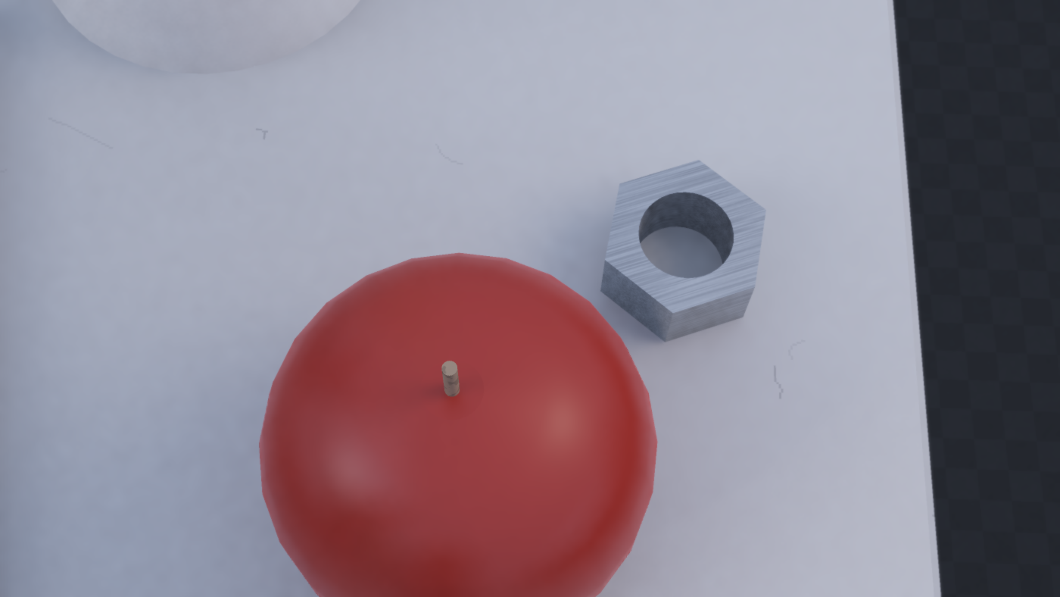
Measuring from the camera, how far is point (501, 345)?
23.7cm

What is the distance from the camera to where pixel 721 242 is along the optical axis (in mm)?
312

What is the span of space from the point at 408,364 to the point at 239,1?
0.117 meters

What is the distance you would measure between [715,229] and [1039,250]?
74.6 centimetres

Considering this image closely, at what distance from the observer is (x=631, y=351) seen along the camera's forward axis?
30.8 centimetres

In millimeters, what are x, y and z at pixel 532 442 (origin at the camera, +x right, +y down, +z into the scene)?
(0, 24, 231)

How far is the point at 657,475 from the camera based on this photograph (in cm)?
29.7

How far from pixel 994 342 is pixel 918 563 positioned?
71.1 cm

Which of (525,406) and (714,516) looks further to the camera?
(714,516)

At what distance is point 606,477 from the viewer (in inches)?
9.38

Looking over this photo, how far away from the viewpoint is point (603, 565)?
245 mm

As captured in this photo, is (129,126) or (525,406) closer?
(525,406)

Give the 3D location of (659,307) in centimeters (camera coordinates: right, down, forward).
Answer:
(2.7, 0.2, 29.6)

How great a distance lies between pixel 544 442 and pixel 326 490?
37 millimetres

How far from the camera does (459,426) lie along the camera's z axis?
9.06 inches

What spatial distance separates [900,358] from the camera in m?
0.308

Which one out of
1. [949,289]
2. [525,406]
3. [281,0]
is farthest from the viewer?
[949,289]
